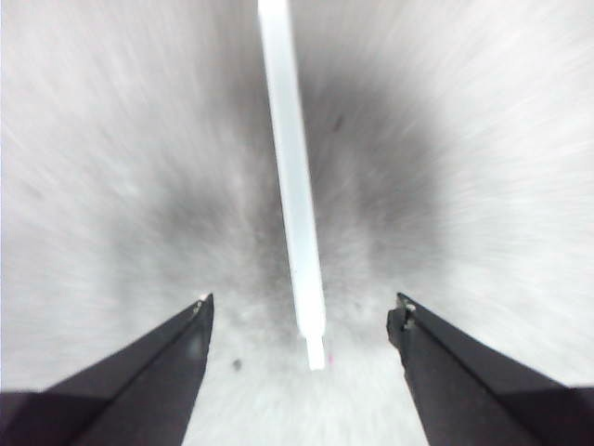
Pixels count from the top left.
- What distance separates the surface at 368,418 from the camera in mm?
- About 191 mm.
- What depth would a depth sensor at the camera report for the pale handle near 295,186 in mm?
- Maybe 199 mm.
- Depth reading at the surface at 498,248 in mm?
- Approximately 201 mm.
- Estimate the distance between the camera and the surface at 204,113. In mm, please.
- Around 205 mm.
- Quick one: depth of the surface at 430,33 in mm?
- The camera is 213 mm from the surface at 430,33.
- How far is the surface at 40,29 from where the picture was taken in mm?
- It's about 208 mm away.
- For the log: distance between the surface at 368,418 and the pale handle near 295,186 in mm?
- Somewhere around 111 mm.
